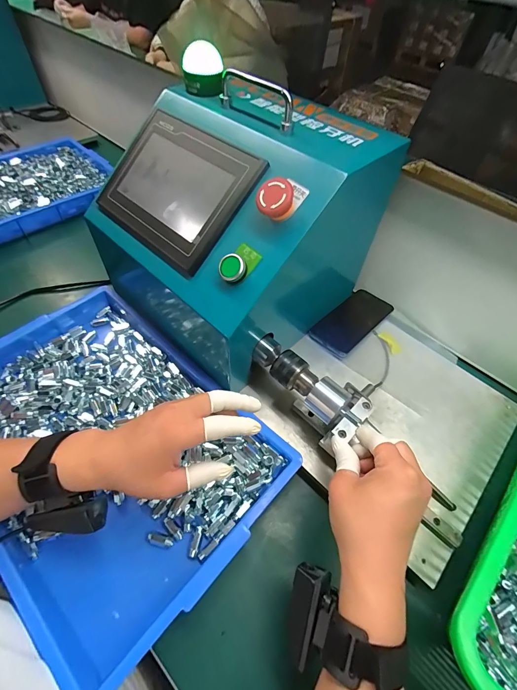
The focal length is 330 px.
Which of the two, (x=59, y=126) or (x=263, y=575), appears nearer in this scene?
(x=263, y=575)

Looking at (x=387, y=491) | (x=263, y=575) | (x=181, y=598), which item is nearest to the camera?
(x=387, y=491)

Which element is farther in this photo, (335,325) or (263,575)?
(335,325)

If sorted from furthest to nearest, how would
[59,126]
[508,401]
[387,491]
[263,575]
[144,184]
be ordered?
[59,126] → [508,401] → [144,184] → [263,575] → [387,491]

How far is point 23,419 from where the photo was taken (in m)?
0.435

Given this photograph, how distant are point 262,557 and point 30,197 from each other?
839mm

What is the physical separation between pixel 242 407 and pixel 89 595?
0.829 ft

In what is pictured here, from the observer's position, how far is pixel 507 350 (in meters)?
0.592

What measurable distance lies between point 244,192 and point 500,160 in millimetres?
1921

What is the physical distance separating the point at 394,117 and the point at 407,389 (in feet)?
7.622

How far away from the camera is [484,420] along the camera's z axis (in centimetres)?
45.3

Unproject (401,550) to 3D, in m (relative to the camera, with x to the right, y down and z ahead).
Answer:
(0.116, 0.166, 0.264)

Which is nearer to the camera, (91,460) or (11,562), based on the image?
(91,460)

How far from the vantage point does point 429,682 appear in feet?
1.043

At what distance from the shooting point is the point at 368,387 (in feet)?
1.432

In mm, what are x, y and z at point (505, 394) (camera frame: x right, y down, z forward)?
(373, 74, 493)

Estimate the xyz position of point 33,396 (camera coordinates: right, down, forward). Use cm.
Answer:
(-30.7, 7.0, 44.6)

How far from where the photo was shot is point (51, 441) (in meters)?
0.317

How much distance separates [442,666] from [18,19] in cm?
159.8

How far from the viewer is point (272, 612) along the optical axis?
34.1 centimetres

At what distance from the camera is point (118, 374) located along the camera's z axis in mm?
483

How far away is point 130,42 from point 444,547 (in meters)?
2.126

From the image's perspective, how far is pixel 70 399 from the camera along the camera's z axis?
0.452 metres
